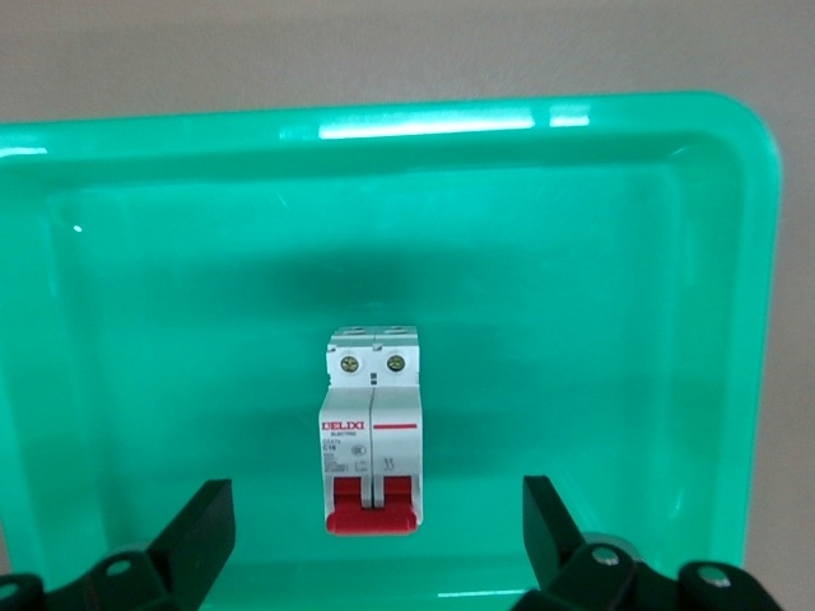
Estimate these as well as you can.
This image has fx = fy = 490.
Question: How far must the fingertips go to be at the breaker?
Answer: 1.8 cm.

